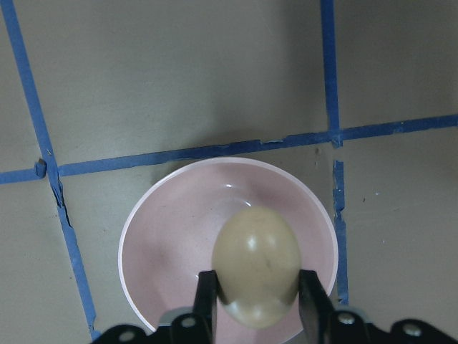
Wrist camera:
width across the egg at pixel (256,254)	0.04 metres
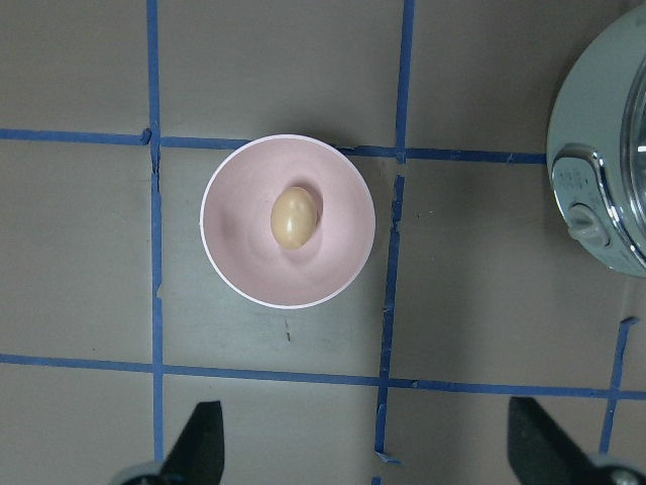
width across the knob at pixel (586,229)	0.04 metres
